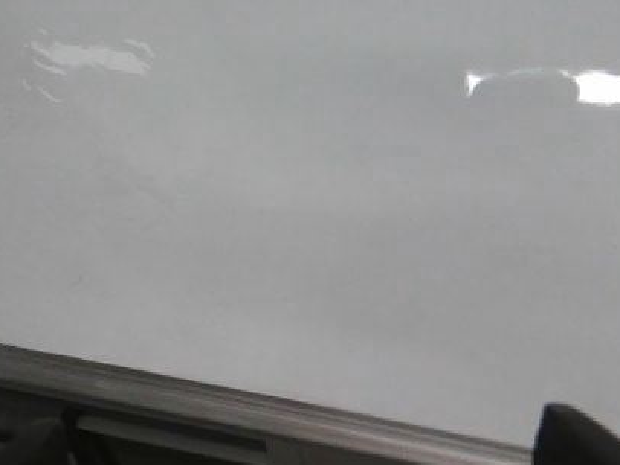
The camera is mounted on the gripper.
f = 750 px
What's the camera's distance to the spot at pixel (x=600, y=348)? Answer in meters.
The camera is 0.302 m from the spot at pixel (x=600, y=348).
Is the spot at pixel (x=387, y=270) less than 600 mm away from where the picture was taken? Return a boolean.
true
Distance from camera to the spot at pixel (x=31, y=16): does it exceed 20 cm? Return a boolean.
true
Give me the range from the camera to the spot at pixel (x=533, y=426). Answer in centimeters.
Somewhere near 31.7 cm.
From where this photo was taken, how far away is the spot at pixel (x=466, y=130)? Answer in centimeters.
It's roughly 29.9 cm from the lens.
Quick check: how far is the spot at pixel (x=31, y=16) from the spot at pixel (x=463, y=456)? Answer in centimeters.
Best guess: 27.5 cm.
